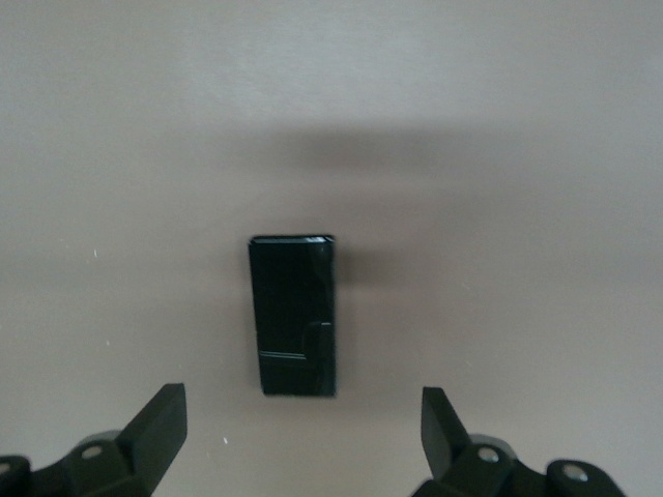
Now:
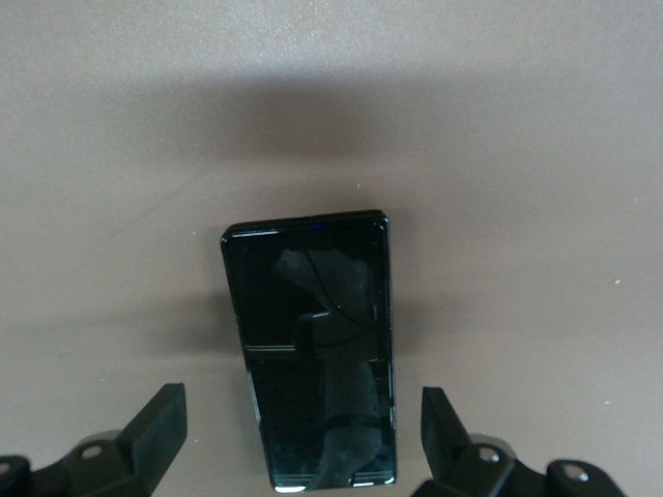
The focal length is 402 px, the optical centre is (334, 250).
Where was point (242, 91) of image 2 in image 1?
[265, 170]
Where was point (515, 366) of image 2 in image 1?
[408, 330]
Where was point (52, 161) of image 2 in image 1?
[171, 195]
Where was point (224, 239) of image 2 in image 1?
[251, 244]
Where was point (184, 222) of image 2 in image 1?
[230, 230]
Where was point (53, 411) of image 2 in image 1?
[145, 329]
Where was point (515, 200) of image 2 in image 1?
[402, 233]
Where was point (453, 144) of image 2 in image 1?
[368, 202]
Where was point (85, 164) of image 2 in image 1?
[186, 198]
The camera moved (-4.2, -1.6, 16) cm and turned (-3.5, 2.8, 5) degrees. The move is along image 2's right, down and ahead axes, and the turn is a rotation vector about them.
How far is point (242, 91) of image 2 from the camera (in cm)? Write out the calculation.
In image 1: (265, 170)
Lens distortion: small
Without the rotation = (265, 170) rotated by (3.5, -2.8, -5) degrees = (236, 151)
Disparity in y = 151 - 91 = 60 px
Pixels from centre = 151 - 250 = -99 px
Depth = (focal length · move down - pixels from centre · move ahead) / disparity = (402 · (-1.6) - (-99) · 16) / 60 = (-643.2 - (-1584)) / 60 = 940.8 / 60 = 15.7 cm
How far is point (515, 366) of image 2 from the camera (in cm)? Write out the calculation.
In image 1: (408, 330)
Lens distortion: small
Without the rotation = (408, 330) rotated by (3.5, -2.8, -5) degrees = (393, 298)
Disparity in x = 393 - 515 = -122 px
Pixels from centre = 393 - 334 = 59 px
Depth = (focal length · move right - pixels from centre · move ahead) / disparity = (402 · (-4.2) - 59 · 16) / (-122) = (-1688.4 - 944) / (-122) = -2632.4 / (-122) = 21.6 cm
